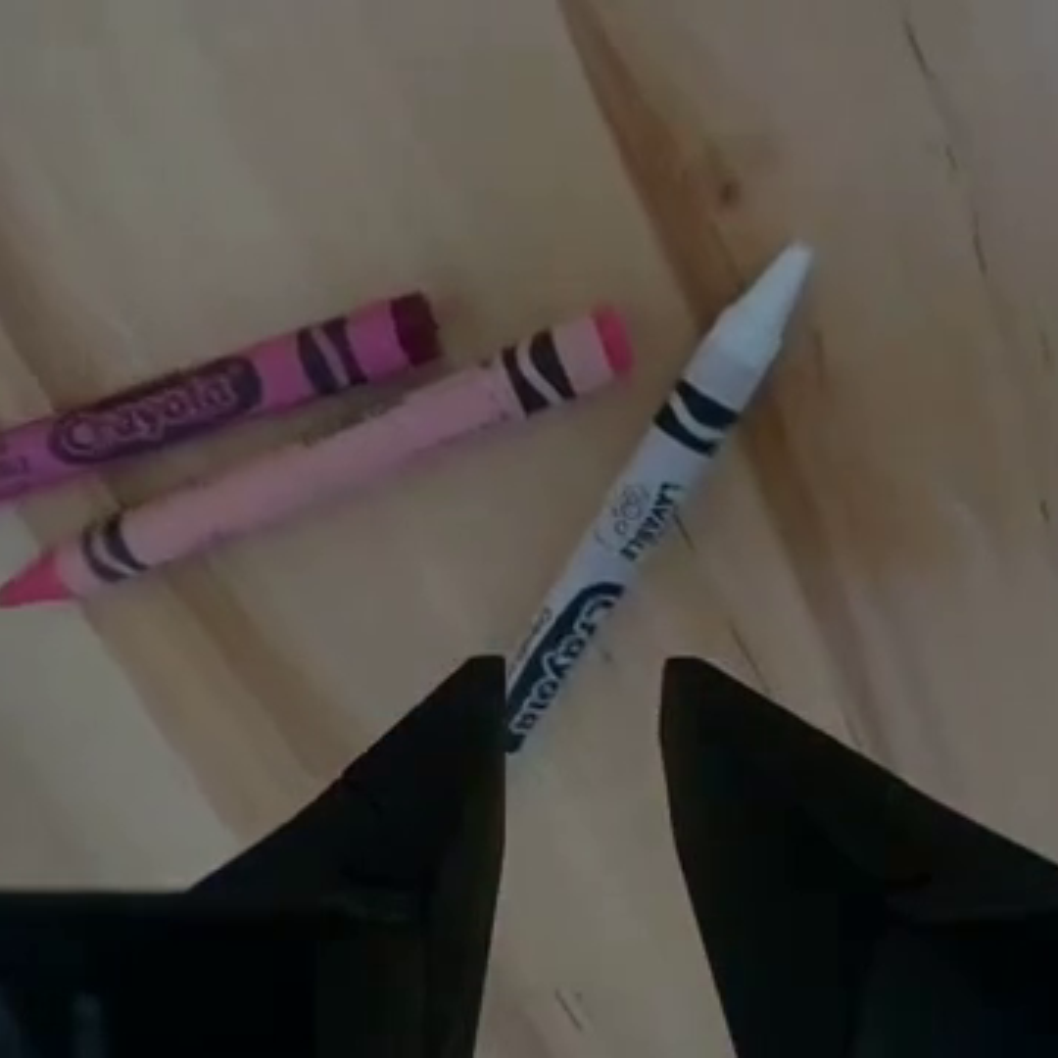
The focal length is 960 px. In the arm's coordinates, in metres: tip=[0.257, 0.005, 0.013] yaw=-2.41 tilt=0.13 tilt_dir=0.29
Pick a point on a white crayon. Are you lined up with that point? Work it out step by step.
White crayon: pixel (642, 530)
Going straight down, the gripper lands at: (607, 643)
Gap right in the image ≈ 0.003 m
Gap up in the image ≈ 0.016 m
Image right, in the arm's axes = (cos(yaw), sin(yaw)) = (cos(-2.41), sin(-2.41)) = (-0.744, -0.668)
Image up, in the arm's axes = (-sin(yaw), cos(yaw)) = (0.668, -0.744)
Move = gap right × image right + gap up × image up = 0.003 × (-0.744, -0.668) + 0.016 × (0.668, -0.744) = (0.008, -0.014) m
Target = tip + move = (0.257, 0.005) + (0.008, -0.014) = (0.265, -0.009) m
Distance to move = √(0.008² + (-0.014)²) = 0.016 m
Lined up (within 0.02 m)? 0.016 < 0.02, so yes
